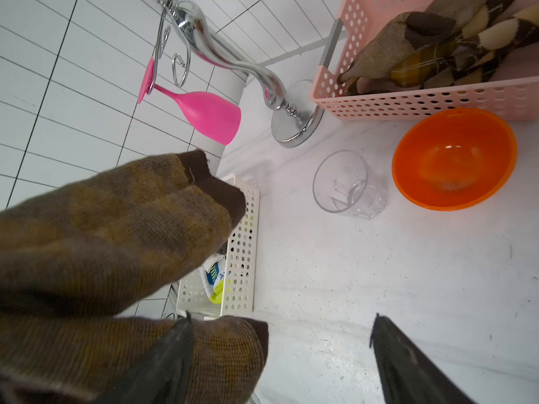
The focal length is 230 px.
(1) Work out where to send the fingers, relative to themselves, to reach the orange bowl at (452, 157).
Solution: right 0.212 metres, then up 0.009 metres, then forward 0.214 metres
